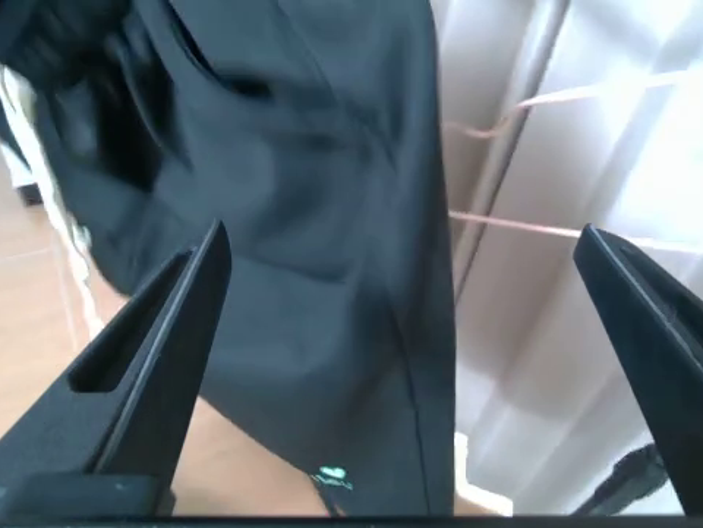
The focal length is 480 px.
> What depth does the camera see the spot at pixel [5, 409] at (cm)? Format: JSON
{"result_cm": 115.5}
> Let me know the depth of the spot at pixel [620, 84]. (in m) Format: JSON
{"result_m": 0.604}
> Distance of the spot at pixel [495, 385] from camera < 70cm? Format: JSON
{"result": false}
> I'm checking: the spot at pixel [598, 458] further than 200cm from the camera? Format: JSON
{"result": false}
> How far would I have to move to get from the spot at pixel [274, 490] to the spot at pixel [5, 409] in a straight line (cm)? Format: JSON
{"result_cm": 68.5}
